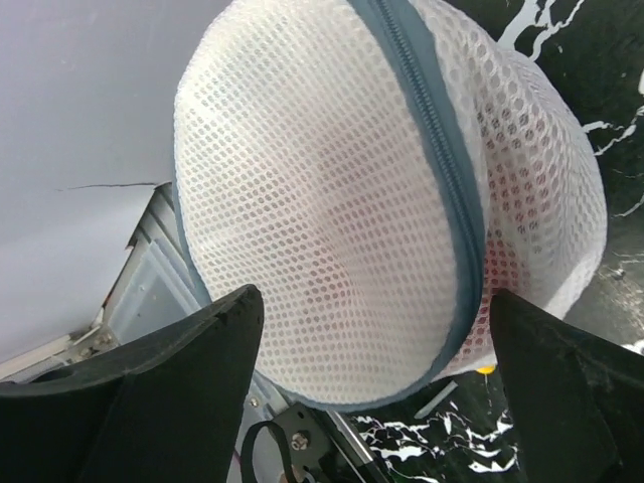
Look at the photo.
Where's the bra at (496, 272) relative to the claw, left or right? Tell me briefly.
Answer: Right!
